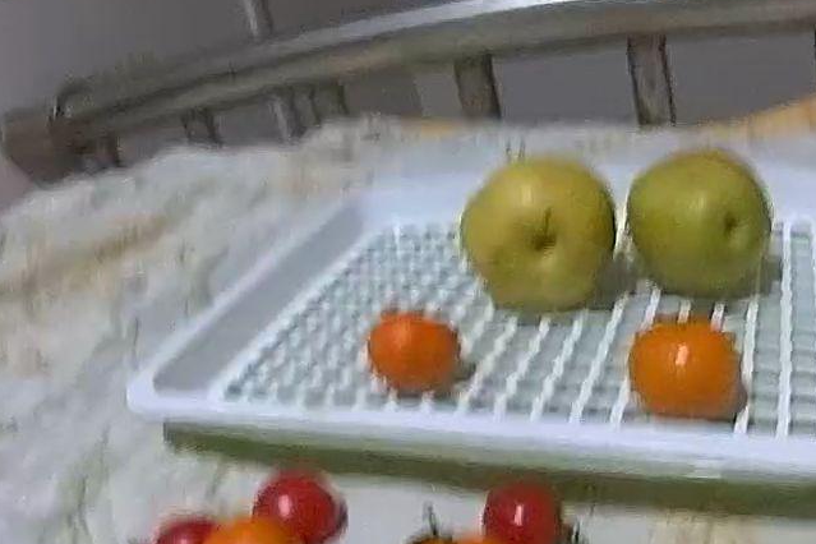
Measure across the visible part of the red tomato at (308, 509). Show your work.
Real span ≈ 3.1 cm
Edges: (267, 483), (340, 530)
Span in pixels = √((340 − 267)² + (530 − 483)²) = 87 px
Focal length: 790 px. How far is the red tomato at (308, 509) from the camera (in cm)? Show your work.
Depth = focal length × real span ÷ span in pixels = 790 × 3.1 ÷ 87 = 28.1 cm
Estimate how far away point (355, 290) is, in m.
0.431
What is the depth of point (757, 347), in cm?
30.3
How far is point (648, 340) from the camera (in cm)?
27.1
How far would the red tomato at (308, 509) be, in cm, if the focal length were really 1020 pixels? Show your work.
Depth = focal length × real span ÷ span in pixels = 1020 × 3.1 ÷ 87 = 36.3 cm
